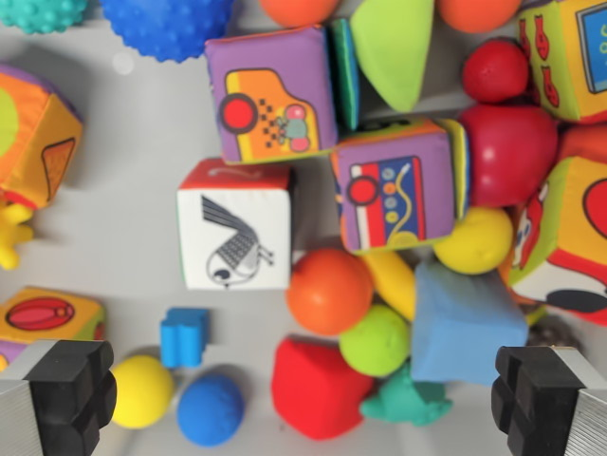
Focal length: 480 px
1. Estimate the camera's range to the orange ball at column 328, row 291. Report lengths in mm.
372
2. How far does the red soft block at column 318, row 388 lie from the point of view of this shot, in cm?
41.8
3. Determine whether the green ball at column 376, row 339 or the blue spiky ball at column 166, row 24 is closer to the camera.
blue spiky ball
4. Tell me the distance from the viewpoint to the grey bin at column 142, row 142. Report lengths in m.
0.397
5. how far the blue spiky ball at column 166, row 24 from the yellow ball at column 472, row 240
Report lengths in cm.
26.1
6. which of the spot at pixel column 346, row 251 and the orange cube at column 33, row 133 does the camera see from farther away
spot at pixel column 346, row 251
